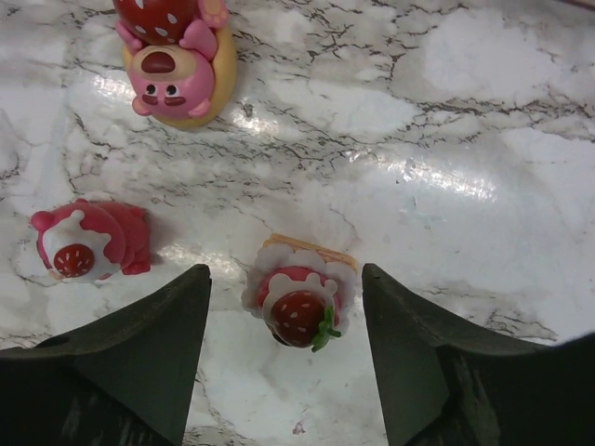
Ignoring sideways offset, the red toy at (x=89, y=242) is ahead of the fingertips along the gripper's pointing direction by 1 cm.
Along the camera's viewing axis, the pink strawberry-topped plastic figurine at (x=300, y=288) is 14 cm out.
